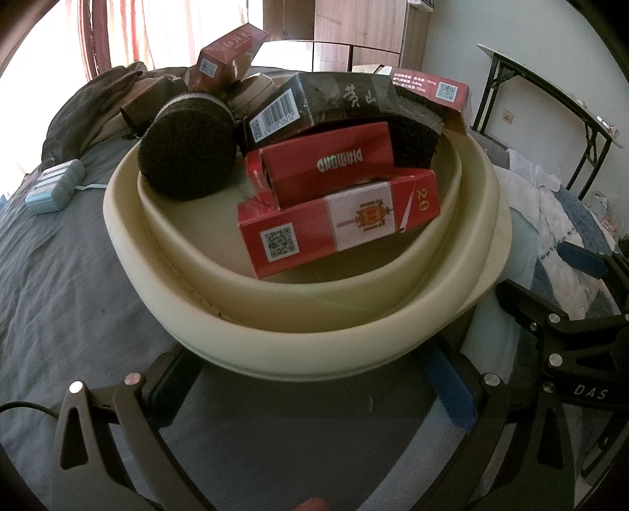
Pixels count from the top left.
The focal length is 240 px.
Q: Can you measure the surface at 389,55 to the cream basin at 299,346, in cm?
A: 175.0
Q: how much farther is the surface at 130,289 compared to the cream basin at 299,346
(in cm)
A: 6.7
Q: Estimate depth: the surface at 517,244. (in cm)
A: 13.8
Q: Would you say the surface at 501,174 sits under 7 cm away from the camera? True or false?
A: False
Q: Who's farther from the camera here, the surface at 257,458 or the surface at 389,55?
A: surface at 389,55
